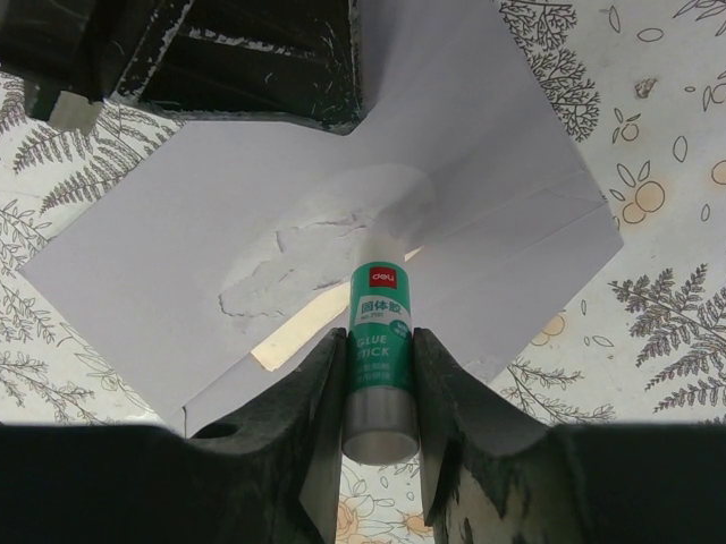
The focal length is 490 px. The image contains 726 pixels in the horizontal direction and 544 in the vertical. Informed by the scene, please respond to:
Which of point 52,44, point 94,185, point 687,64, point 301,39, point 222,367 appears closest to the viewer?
point 52,44

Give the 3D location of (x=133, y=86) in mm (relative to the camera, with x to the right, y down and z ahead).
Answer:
(-47, -38, 103)

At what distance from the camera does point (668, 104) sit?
0.510 ft

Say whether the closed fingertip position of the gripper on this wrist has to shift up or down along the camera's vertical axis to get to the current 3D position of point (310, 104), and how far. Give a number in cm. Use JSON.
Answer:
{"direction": "up", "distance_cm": 7.0}

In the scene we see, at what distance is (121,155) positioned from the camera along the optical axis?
0.197 metres

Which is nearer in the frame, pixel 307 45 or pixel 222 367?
pixel 307 45

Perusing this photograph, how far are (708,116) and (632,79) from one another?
0.092 feet

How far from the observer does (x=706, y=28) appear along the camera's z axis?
0.146 m

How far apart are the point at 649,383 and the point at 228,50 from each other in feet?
0.649

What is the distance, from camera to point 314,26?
0.412ft

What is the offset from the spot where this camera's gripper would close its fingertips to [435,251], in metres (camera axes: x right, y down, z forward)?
(0.023, -0.028, 0.041)

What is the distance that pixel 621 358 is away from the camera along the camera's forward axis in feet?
0.640

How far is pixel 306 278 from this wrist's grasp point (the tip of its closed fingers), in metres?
0.065

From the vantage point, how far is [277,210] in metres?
0.194

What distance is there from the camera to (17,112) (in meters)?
0.197

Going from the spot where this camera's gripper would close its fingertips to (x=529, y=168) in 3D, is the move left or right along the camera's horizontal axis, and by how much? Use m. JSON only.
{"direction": "right", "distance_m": 0.053}

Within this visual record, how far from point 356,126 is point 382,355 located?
7.9cm

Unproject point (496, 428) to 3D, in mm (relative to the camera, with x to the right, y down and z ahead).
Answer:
(20, 24, 73)

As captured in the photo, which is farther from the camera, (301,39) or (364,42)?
(364,42)

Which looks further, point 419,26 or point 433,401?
point 419,26

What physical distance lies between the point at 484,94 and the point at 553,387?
0.124 metres

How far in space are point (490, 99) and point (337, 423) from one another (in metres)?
0.118

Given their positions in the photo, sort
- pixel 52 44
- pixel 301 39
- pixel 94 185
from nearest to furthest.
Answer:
1. pixel 52 44
2. pixel 301 39
3. pixel 94 185

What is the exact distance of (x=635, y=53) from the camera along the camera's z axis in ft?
0.497

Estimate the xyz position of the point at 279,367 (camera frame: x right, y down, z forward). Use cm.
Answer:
(-3.8, 4.4, 22.6)

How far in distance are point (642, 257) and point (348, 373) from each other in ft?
0.398

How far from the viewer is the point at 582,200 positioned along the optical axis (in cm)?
17.3
